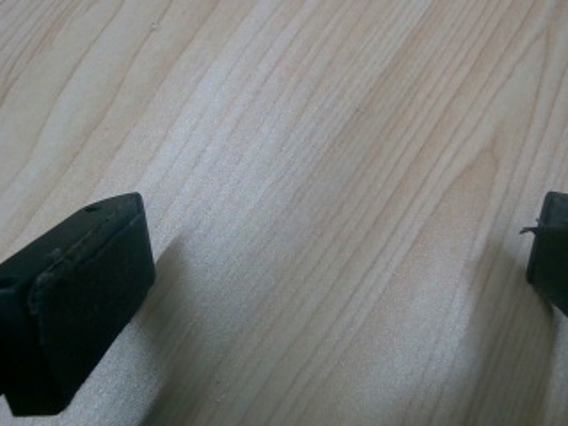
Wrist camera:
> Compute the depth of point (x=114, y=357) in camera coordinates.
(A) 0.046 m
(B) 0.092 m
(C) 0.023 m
(B) 0.092 m
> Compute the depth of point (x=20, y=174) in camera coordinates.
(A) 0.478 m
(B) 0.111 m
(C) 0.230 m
(B) 0.111 m
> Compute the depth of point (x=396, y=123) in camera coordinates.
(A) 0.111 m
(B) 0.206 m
(A) 0.111 m
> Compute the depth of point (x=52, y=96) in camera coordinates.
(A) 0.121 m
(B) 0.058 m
(A) 0.121 m
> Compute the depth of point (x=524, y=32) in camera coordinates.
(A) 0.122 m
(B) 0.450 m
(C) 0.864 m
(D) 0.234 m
(A) 0.122 m
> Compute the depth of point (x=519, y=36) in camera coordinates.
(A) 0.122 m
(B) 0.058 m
(A) 0.122 m
